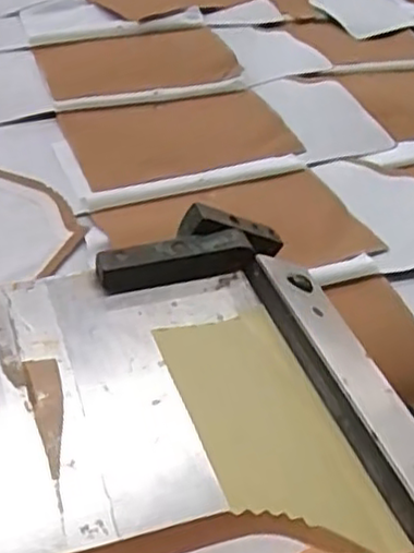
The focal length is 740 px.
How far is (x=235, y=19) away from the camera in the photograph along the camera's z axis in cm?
90.0

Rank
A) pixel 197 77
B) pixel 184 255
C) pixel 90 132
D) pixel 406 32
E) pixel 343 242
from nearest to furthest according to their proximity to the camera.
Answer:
pixel 184 255 < pixel 343 242 < pixel 90 132 < pixel 197 77 < pixel 406 32

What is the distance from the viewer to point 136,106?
2.391ft

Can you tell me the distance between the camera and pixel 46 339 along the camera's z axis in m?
0.340

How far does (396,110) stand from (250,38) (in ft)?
0.653

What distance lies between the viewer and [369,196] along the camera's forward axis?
64.6 cm

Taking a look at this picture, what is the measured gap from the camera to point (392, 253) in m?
0.575

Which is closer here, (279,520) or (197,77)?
(279,520)

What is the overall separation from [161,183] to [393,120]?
297 mm

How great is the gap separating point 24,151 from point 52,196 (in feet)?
0.300

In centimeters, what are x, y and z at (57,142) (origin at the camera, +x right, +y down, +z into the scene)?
(-13.8, -12.4, 67.2)

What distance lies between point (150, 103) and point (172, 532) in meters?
0.532

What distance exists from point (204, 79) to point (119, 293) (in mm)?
453

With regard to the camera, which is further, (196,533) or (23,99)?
(23,99)

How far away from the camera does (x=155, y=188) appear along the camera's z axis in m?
0.621

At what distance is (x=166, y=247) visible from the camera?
378mm

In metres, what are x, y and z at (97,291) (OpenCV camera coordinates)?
(-0.055, 0.007, 0.367)

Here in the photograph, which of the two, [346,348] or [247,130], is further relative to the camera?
[247,130]

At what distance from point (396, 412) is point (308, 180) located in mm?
354

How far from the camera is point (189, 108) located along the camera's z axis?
2.418ft

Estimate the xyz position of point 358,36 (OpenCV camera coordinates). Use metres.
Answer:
(0.186, -0.294, 0.899)

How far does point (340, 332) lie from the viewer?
1.222 ft

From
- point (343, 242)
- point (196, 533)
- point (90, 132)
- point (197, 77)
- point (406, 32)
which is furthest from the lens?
point (406, 32)
